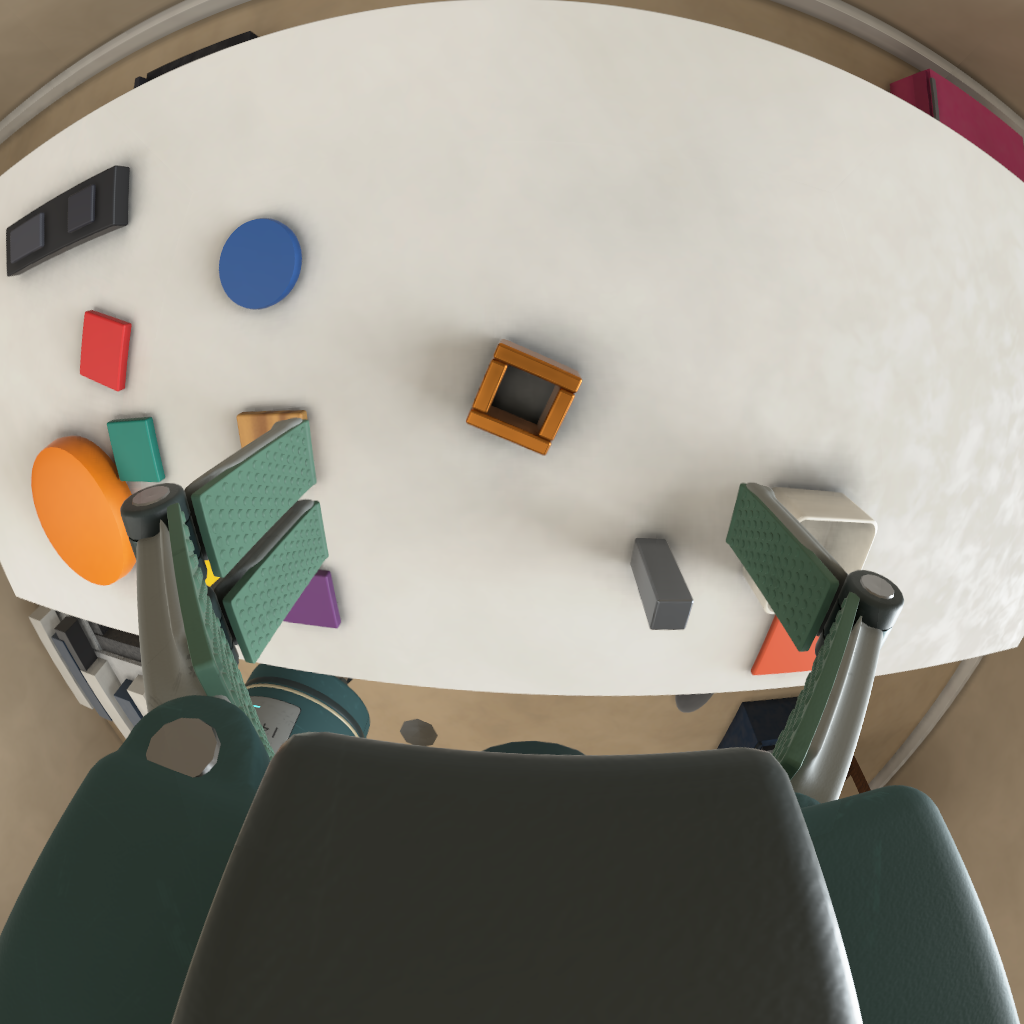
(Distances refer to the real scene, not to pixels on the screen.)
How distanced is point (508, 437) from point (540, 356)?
51 mm

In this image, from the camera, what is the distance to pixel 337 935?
13 millimetres

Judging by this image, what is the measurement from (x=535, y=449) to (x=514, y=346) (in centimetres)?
6.2

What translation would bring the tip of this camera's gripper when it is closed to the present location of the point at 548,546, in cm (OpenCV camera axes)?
(2.1, 2.9, 16.2)

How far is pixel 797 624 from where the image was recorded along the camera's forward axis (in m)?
0.123

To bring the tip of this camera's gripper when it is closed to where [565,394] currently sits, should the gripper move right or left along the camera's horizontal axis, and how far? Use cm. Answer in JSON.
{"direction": "right", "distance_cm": 2.5}

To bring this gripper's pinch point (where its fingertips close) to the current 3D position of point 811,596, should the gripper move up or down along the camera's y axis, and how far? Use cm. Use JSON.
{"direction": "down", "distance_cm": 2.9}

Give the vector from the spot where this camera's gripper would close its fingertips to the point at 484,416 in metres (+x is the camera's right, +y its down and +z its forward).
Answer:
(-0.021, -0.051, 0.094)

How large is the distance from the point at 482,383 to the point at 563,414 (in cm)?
5.0

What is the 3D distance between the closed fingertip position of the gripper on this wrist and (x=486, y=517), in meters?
0.155

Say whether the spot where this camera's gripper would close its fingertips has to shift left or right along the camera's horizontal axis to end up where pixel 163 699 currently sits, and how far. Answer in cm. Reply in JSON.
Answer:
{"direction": "left", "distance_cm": 5.9}

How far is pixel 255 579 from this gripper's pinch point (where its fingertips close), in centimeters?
9.9

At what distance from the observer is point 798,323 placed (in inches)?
10.01

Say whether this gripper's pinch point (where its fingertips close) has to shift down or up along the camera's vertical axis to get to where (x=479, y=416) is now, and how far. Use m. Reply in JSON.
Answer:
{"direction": "up", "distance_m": 0.051}

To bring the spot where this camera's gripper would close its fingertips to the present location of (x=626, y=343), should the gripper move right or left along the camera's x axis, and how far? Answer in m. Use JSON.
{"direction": "right", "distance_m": 0.064}

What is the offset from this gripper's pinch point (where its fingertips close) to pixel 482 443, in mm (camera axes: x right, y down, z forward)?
(-24, -40, 128)

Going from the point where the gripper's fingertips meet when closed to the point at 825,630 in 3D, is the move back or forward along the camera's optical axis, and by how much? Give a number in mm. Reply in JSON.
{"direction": "back", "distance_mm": 60}

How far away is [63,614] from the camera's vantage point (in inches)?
63.80

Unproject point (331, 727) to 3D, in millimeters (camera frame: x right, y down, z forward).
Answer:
(-338, 403, 778)

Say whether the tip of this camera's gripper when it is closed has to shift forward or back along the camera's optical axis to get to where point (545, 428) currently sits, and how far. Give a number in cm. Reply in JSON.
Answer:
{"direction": "forward", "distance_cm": 9.5}
